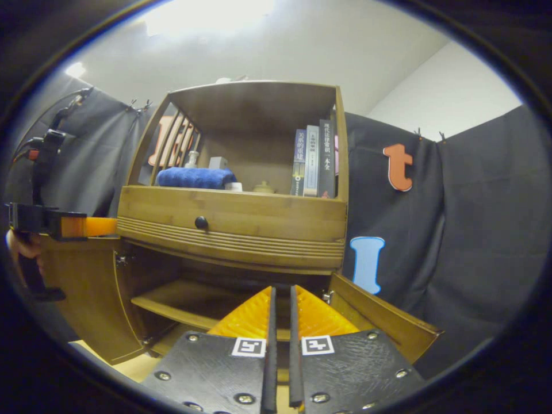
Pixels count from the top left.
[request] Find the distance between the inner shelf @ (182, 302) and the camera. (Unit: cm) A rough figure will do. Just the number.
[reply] 45
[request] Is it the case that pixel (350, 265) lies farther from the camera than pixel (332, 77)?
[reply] No
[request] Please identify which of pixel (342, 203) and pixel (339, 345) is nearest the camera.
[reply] pixel (339, 345)
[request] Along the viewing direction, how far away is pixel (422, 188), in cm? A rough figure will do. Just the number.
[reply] 76
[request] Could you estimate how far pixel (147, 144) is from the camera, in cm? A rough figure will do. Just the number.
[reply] 43
